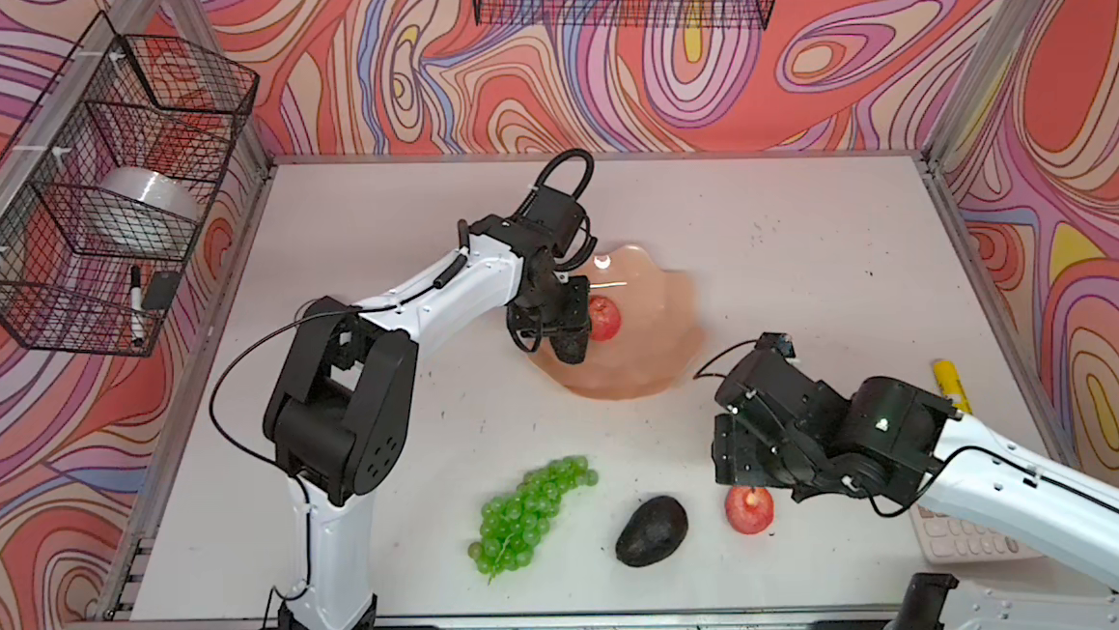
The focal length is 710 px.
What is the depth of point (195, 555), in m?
0.820
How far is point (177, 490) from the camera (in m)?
0.876
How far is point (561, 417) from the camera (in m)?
0.924
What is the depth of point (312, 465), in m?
0.522
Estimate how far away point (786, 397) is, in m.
0.570
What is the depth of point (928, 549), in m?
0.821
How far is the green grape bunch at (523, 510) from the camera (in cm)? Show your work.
True size ≈ 16.1 cm
Edges: (477, 565), (569, 456)
Apparent size = √((569 − 477)² + (565 − 456)²) = 143 px
Distance = focal length × true size / apparent size = 710 × 16.1 / 143 = 79.9 cm
